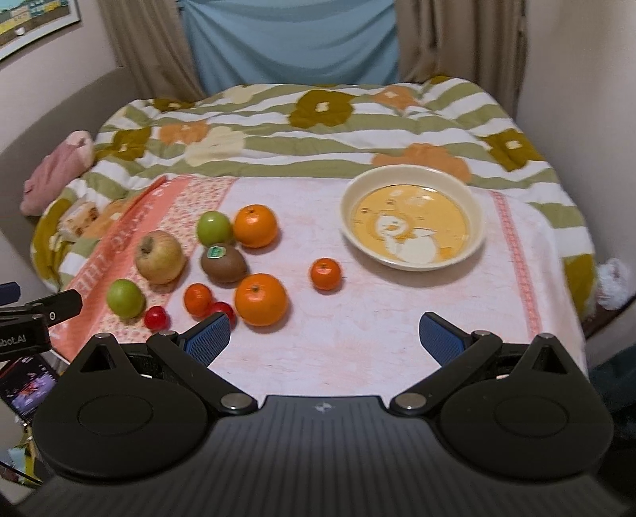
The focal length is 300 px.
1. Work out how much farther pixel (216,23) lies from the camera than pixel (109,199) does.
Pixel (216,23) is more remote from the camera than pixel (109,199) by 35.1 cm.
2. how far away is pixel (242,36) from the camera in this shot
The range from the camera to pixel (242,36) is 126.7 cm.
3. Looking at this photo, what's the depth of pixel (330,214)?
Seen from the camera, pixel (330,214) lies at a depth of 42.5 cm.
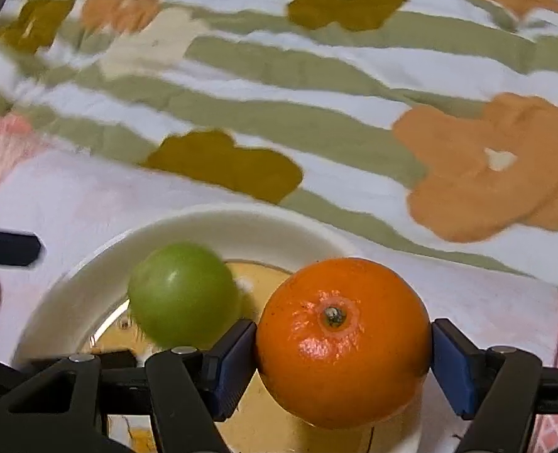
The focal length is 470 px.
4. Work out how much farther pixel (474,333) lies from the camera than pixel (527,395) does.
Pixel (474,333) is more remote from the camera than pixel (527,395) by 13.1 cm.
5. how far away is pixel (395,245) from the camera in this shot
The range from the camera to pixel (395,245) is 47.4 cm.
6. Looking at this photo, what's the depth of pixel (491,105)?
Seen from the camera, pixel (491,105) lies at a depth of 55.7 cm.
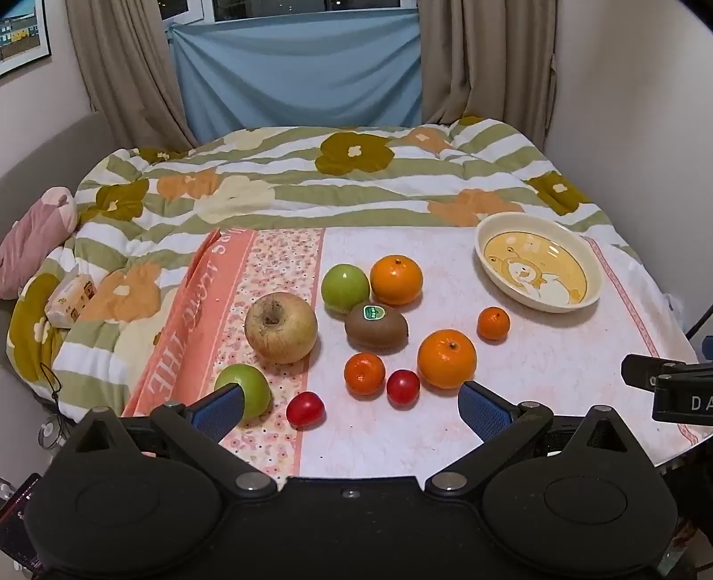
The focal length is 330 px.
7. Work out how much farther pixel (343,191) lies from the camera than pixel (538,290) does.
Pixel (343,191) is more remote from the camera than pixel (538,290) by 50.8 cm.
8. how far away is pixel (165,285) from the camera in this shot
The range from the camera to pixel (165,285) is 73.0 cm.
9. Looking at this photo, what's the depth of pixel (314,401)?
Seen from the camera, pixel (314,401) lies at a depth of 29.0 cm.
